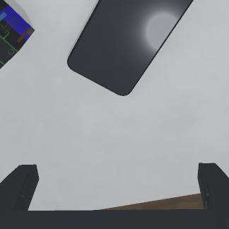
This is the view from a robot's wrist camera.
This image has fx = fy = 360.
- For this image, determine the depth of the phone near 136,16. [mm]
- 342 millimeters.
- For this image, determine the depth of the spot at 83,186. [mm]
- 473 millimeters.
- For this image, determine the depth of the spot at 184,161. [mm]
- 441 millimeters.
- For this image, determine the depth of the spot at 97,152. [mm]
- 442 millimeters.
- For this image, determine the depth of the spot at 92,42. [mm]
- 359 millimeters.
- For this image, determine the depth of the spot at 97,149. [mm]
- 439 millimeters.
